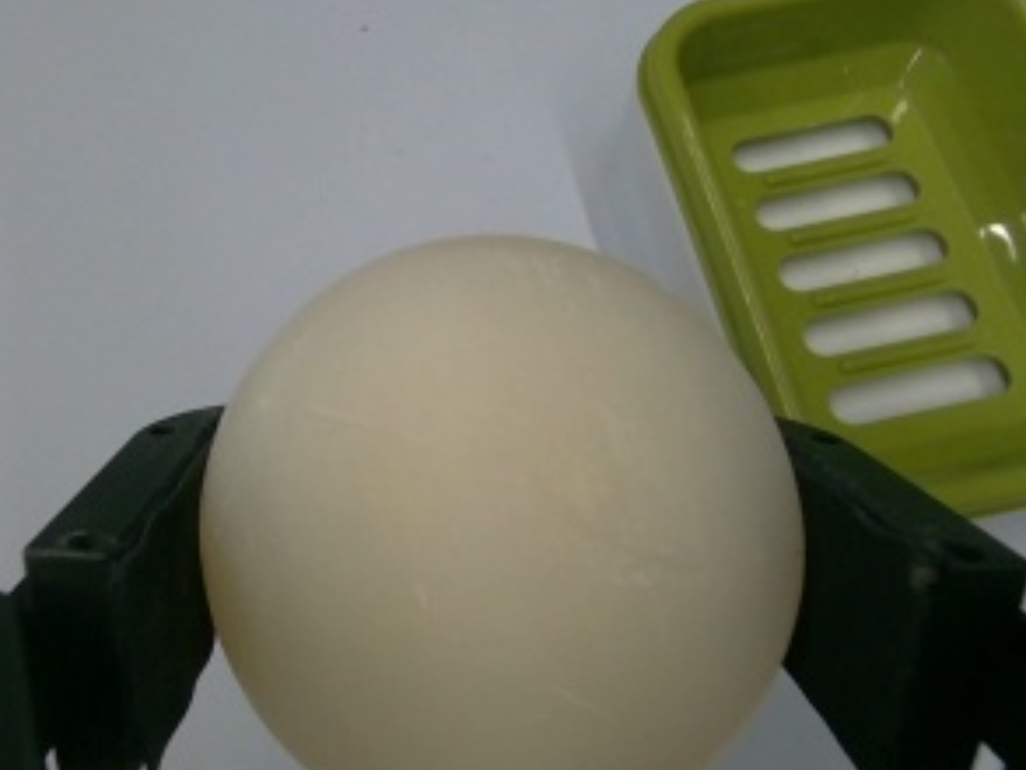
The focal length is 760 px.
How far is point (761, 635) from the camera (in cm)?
7.5
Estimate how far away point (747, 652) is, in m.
0.075
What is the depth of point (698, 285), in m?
0.198
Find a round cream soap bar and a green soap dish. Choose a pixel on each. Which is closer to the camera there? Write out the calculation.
Round cream soap bar: pixel (502, 530), depth ≈ 7.0 cm
Green soap dish: pixel (908, 176), depth ≈ 19.3 cm
Depths: 7.0 < 19.3
Closer: round cream soap bar
